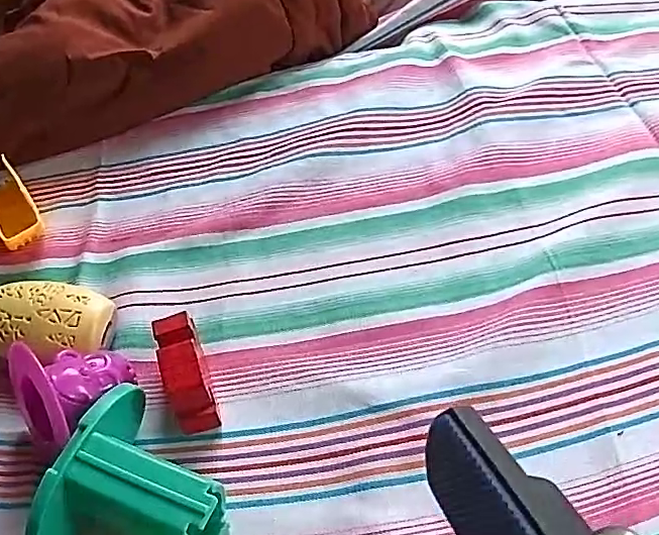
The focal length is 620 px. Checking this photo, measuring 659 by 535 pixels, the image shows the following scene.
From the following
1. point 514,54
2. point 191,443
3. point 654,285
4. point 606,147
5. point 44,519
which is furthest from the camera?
point 514,54

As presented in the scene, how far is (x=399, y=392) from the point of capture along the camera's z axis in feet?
0.801

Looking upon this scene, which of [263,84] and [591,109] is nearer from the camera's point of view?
[591,109]

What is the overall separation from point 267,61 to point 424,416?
26.3 centimetres

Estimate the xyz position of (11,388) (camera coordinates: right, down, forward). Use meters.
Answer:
(-0.145, 0.059, 0.258)

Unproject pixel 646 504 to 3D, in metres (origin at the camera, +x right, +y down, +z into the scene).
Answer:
(0.124, 0.088, 0.201)

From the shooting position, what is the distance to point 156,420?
248mm

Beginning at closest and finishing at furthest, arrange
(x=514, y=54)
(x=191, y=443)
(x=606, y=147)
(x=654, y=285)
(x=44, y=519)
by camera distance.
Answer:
(x=44, y=519)
(x=191, y=443)
(x=654, y=285)
(x=606, y=147)
(x=514, y=54)

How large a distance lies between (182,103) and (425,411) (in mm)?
254

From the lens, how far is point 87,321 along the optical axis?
0.842ft

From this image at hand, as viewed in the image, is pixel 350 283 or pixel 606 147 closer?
pixel 350 283

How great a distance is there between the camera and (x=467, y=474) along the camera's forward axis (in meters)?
0.101

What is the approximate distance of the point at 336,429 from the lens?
0.238 meters

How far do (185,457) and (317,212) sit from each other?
0.459 ft

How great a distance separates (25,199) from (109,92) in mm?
85

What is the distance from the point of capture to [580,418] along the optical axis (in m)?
0.229

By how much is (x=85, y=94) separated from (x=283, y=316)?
19.5 centimetres

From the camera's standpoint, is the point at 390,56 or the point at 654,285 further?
the point at 390,56

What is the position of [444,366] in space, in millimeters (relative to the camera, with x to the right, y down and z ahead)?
(48, 40, 250)

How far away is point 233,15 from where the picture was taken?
372 millimetres

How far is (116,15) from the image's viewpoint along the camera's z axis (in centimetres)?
36.5

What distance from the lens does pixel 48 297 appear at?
0.857 ft

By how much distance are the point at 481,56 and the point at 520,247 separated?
0.160 metres
